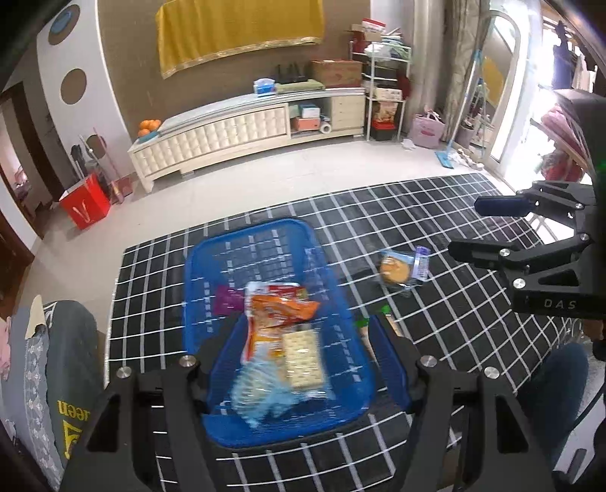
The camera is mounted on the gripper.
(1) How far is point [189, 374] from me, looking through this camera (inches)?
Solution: 2.6 in
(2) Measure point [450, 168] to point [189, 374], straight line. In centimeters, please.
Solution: 185.8 cm
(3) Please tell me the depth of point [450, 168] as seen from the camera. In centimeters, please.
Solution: 139.3 cm
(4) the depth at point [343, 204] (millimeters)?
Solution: 517 mm
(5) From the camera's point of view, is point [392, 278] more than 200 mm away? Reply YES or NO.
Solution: YES
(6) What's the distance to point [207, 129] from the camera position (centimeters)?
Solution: 123.3 cm
